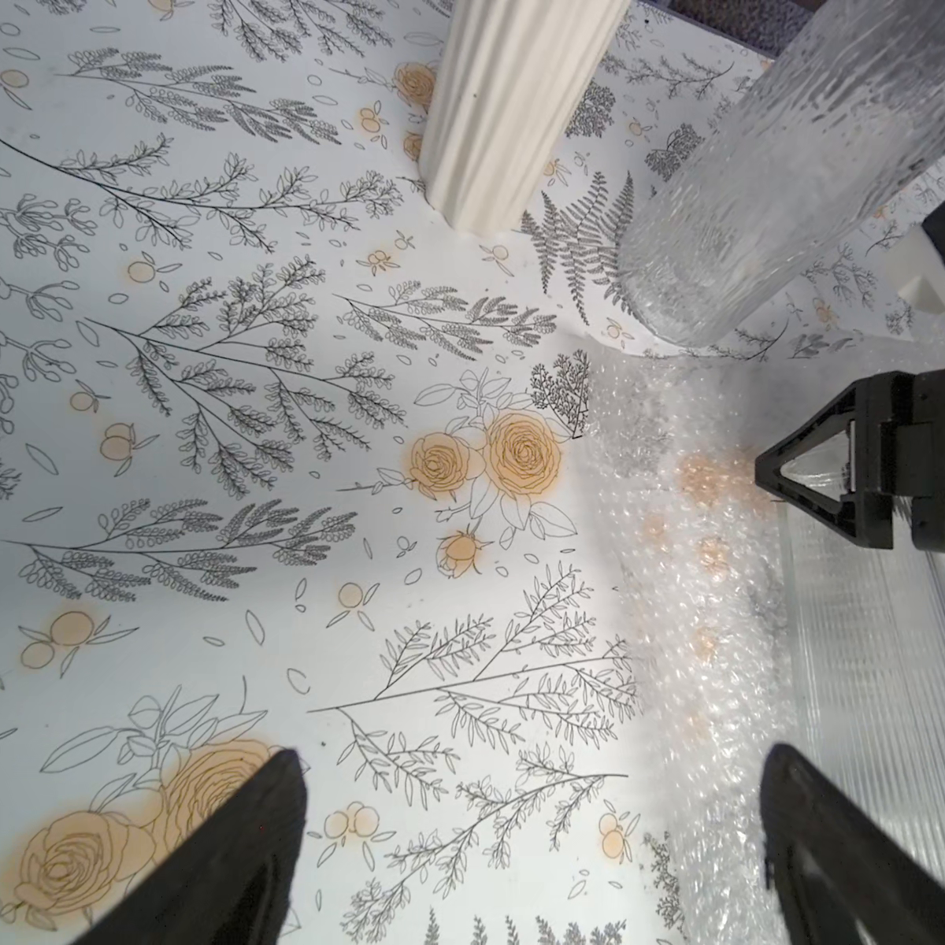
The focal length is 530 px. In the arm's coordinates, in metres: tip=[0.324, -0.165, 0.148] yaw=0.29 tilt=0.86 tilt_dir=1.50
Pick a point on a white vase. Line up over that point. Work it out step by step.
White vase: pixel (521, 57)
Where the gripper would land: (400, 709)
Gap right in the image ≈ 0.009 m
Gap up in the image ≈ 0.208 m
Image right, in the arm's axes = (cos(yaw), sin(yaw)) = (cos(0.29), sin(0.29)) = (0.958, 0.286)
Image up, in the arm's axes = (-sin(yaw), cos(yaw)) = (-0.286, 0.958)
Move = gap right × image right + gap up × image up = 0.009 × (0.958, 0.286) + 0.208 × (-0.286, 0.958) = (-0.051, 0.202) m
New position = tip + move = (0.324, -0.165) + (-0.051, 0.202) = (0.273, 0.037) m
Distance to move = √((-0.051)² + 0.202²) = 0.208 m
Lined up to begin with (within 0.02 m)? 0.208 ≥ 0.02, so no
